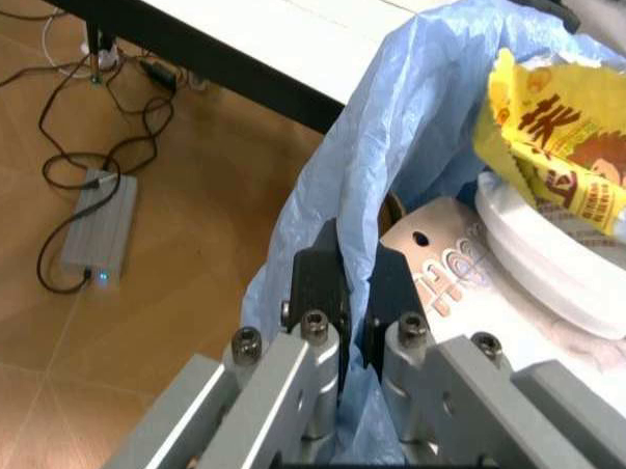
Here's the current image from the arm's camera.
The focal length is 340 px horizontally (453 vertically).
> From where this photo was taken, how far away is the surface at (179, 231)? No need to be exact.
1.05 m
> What's the z-distance of the surface at (192, 203) from the camera? No need to be exact.
1.12 m
> Taking depth into account, what's the distance between the surface at (15, 38) and the surface at (180, 358)? No need to be exact.
1.03 m
> Compute the norm of the vector from the surface at (179, 231) to the surface at (158, 244). No need to be exact.
0.07 m
> Which one is closer to the lens, the surface at (560, 190) or the surface at (180, 358), in this image?
The surface at (560, 190)
> So how far is the surface at (560, 190) from the surface at (192, 203)? No need to be exact.
1.11 m
> More than 0.5 m between the camera and the surface at (15, 38)?
Yes
